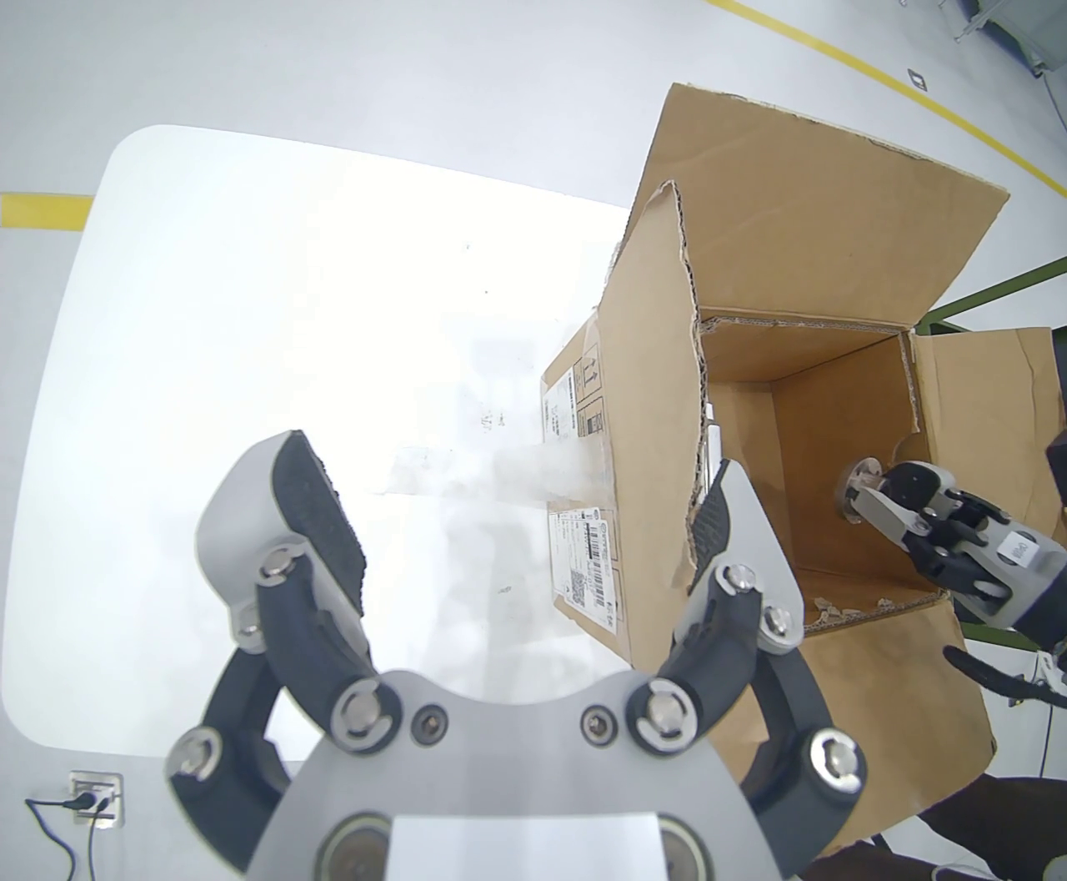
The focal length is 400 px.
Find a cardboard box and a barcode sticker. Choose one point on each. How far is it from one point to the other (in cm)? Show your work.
Cardboard box: pixel (787, 249), depth ≈ 25.8 cm
Barcode sticker: pixel (583, 579), depth ≈ 30.5 cm
Offset in the image plane ≈ 26.8 cm
Depth offset = 30.5 - 25.8 = 4.7 cm
Straight-line distance = √(offset in the image plane² + depth offset²) = √(26.8² + 4.7²) = 27.2 cm
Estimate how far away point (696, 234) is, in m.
0.244
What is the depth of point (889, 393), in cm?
35.6
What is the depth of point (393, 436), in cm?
38.0
